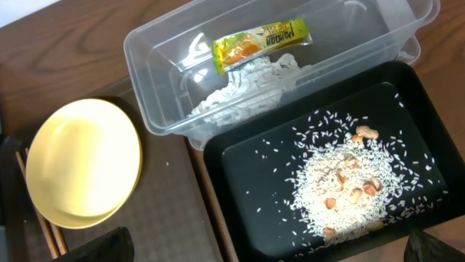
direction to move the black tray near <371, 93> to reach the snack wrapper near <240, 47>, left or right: left
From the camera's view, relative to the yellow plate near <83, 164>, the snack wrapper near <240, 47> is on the right.
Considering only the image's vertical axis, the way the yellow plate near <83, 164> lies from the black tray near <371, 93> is down.
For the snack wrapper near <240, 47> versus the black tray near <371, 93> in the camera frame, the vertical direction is up.
